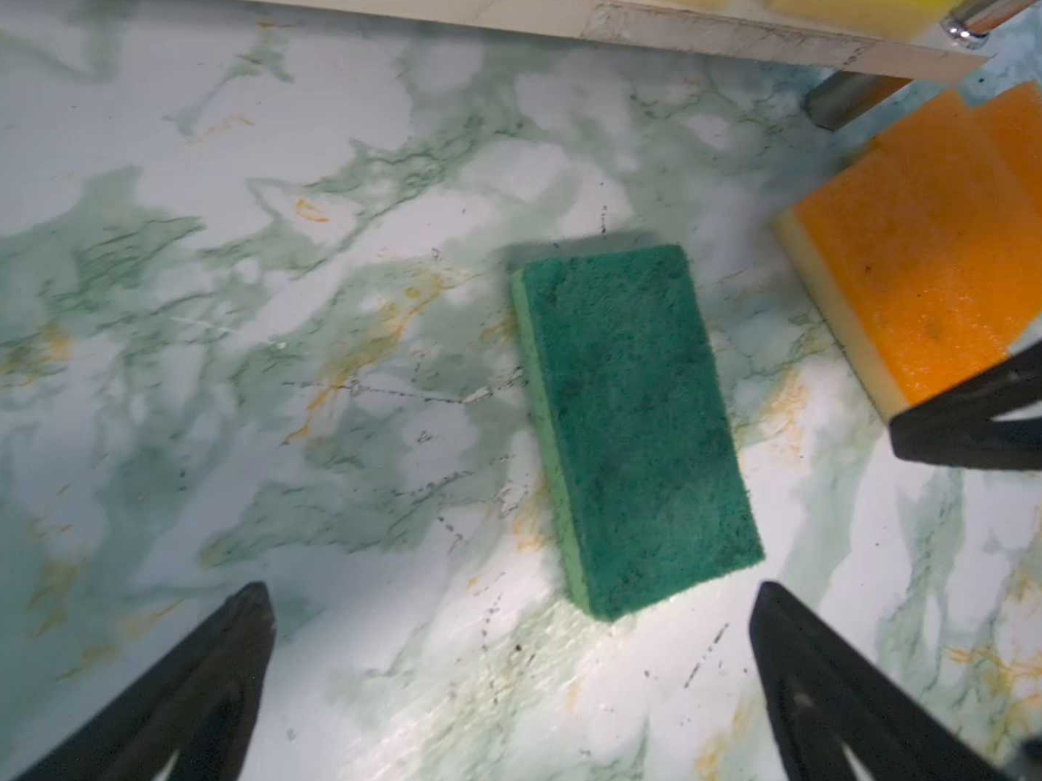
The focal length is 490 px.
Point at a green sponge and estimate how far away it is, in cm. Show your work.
Pixel: (656, 526)
Endpoints: (541, 449), (722, 402)
Size in pixels = sqrt((722 - 541)^2 + (449 - 402)^2) = 187 px
True size: about 7.2 cm
Distance from the camera = focal length * true size / size in pixels = 490 * 7.2 / 187 = 18.9 cm
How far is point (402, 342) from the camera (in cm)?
17.8
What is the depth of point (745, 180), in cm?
24.1
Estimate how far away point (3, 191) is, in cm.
15.2
